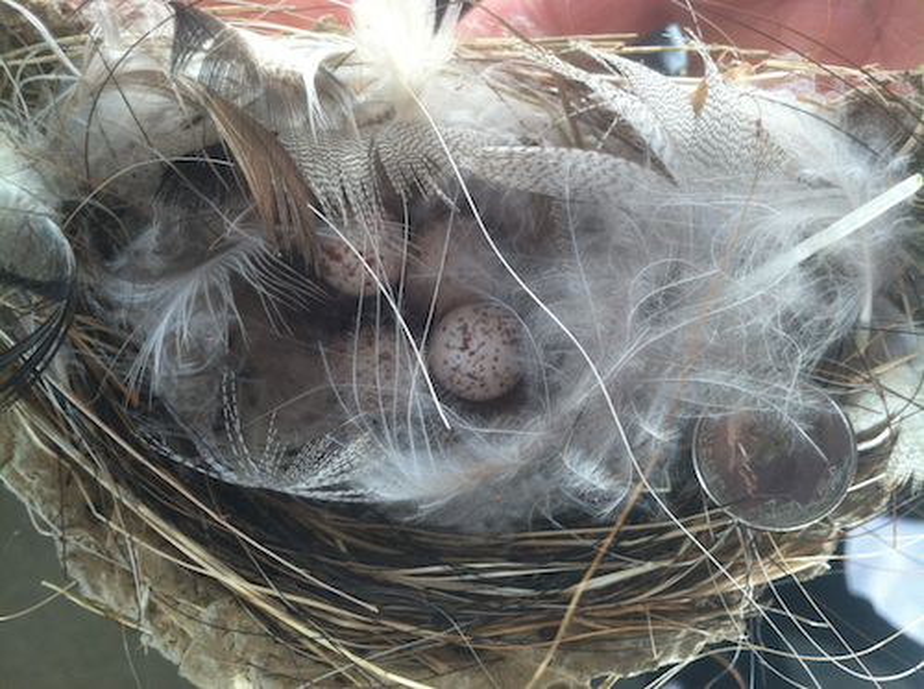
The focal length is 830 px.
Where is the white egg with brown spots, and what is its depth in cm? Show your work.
Location: (477, 351)
Edges: (464, 305), (488, 399)
Apparent span = √((488 - 464)² + (399 - 305)²) = 97 px
Actual span ≈ 1.5 cm
Depth = focal length × actual span / apparent span = 830 × 1.5 / 97 = 12.8 cm
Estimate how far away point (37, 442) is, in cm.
11.2
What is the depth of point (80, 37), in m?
0.113
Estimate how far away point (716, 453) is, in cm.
12.0
